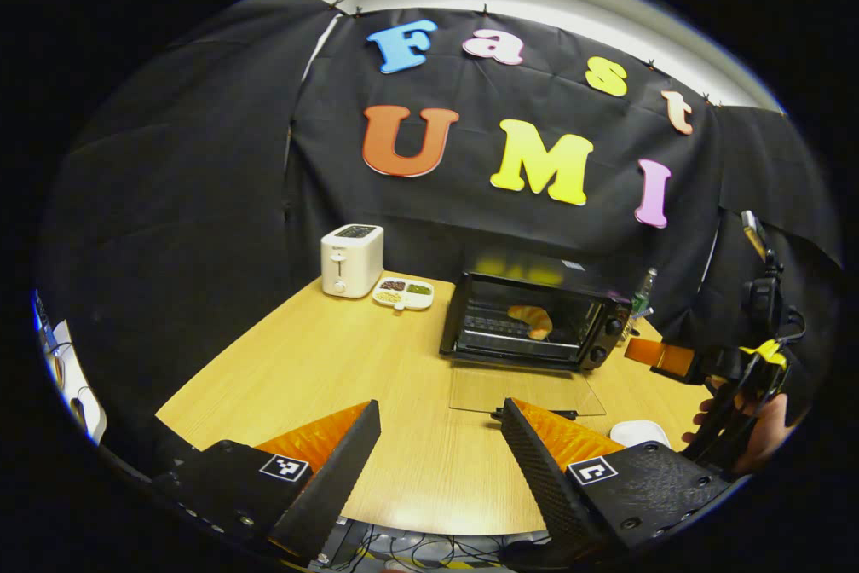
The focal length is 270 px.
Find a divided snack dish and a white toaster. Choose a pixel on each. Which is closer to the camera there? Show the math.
Divided snack dish: at (403, 293), depth ≈ 63.7 cm
White toaster: at (351, 260), depth ≈ 55.1 cm
Comparison: 55.1 < 63.7
Closer to the camera: white toaster
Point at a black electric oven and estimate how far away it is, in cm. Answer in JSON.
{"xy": [533, 318], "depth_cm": 50.7}
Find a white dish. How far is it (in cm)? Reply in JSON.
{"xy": [639, 433], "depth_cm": 29.8}
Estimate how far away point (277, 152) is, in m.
0.597
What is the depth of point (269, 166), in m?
0.596
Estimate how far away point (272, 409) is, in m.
0.276
